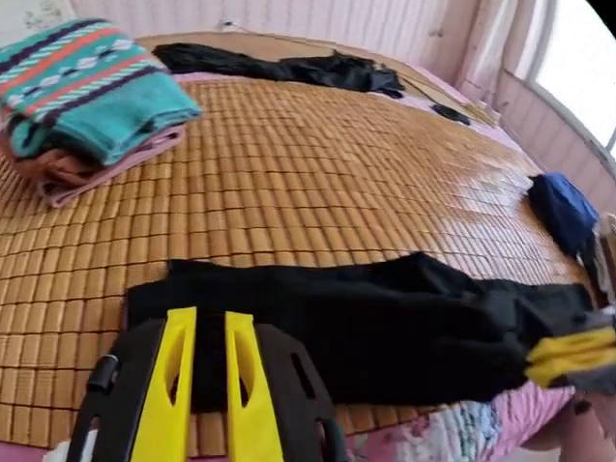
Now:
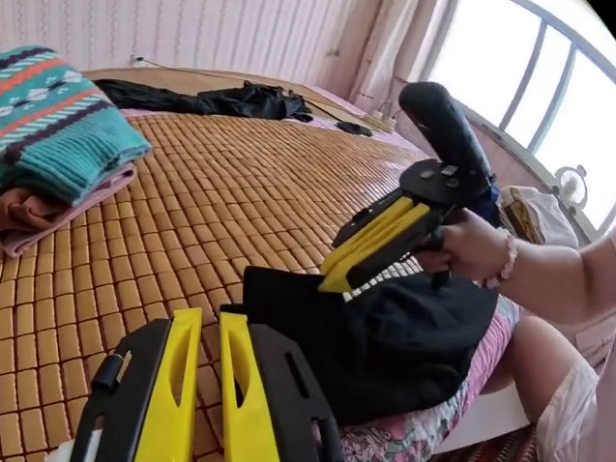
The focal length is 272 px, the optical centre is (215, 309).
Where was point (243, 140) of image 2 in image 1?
[313, 109]
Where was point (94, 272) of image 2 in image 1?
[116, 226]
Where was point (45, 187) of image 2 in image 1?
[82, 148]
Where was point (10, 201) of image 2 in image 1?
[46, 160]
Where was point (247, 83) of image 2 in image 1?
[335, 53]
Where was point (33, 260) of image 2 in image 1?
[71, 211]
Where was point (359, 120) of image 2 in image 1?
[459, 106]
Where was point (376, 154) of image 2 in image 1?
[470, 144]
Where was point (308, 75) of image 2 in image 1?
[411, 53]
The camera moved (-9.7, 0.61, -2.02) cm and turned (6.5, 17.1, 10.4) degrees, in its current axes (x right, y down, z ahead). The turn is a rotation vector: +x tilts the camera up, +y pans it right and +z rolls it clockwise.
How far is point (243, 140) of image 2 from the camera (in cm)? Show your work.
Match in image 1: (313, 109)
Lens distortion: too large to triangulate
Depth by eye ≈ 65.3 cm
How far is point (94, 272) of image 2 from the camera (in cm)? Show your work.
Match in image 1: (116, 226)
Lens distortion: too large to triangulate
Depth by eye ≈ 32.1 cm
